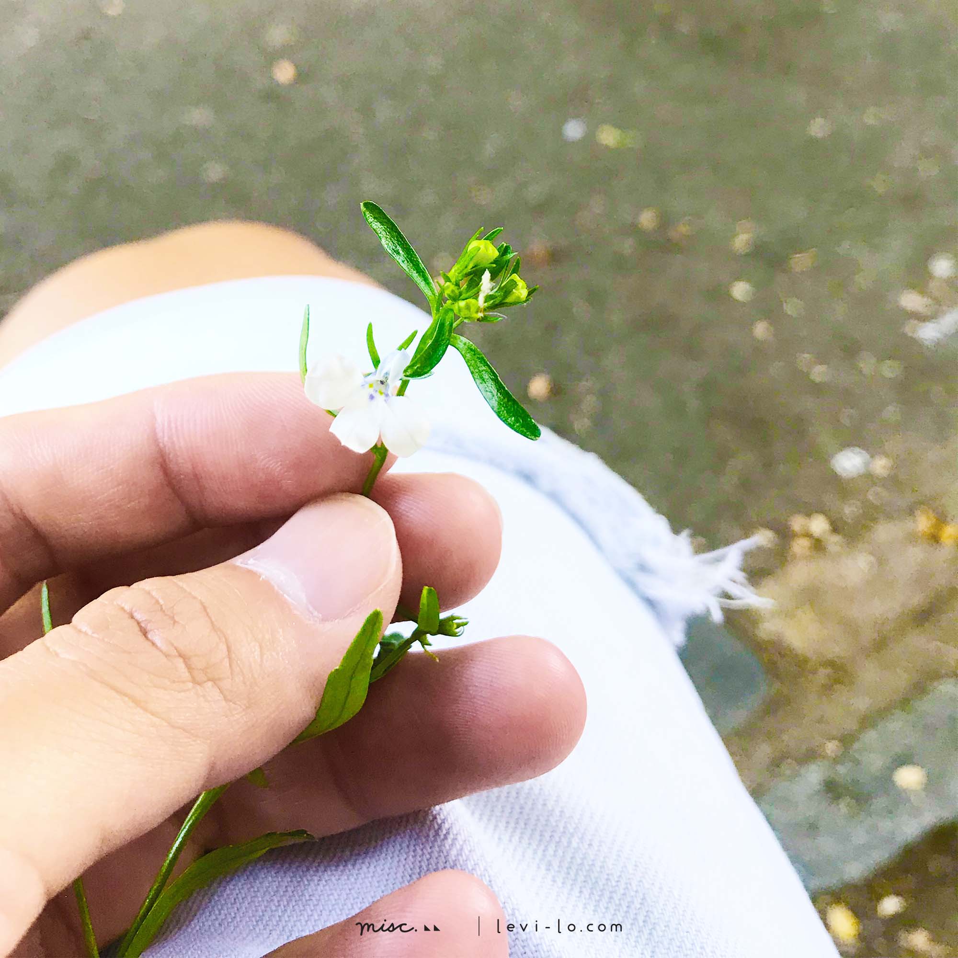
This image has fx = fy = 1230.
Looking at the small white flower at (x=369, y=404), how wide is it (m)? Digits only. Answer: 0.013
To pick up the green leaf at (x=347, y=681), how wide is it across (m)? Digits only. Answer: 0.004
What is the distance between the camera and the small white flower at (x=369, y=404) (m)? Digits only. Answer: 0.123
